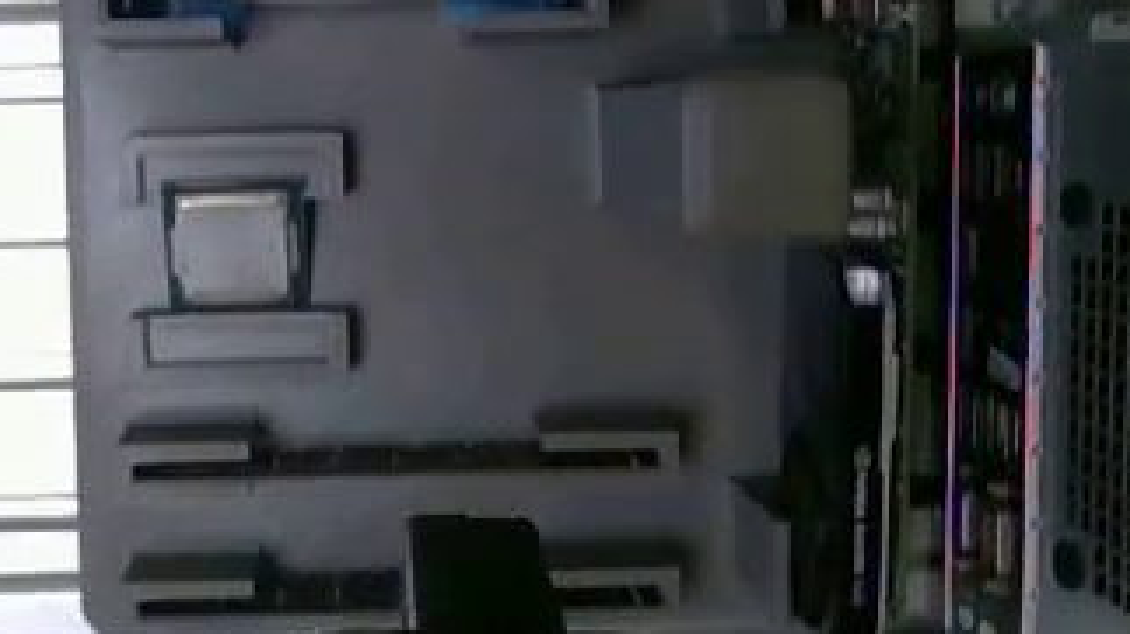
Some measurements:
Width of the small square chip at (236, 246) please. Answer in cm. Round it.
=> 3 cm
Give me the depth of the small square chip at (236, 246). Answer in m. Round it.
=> 0.36 m
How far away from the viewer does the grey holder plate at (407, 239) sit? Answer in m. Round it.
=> 0.37 m
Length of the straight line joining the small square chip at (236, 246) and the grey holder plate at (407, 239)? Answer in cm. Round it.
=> 5 cm
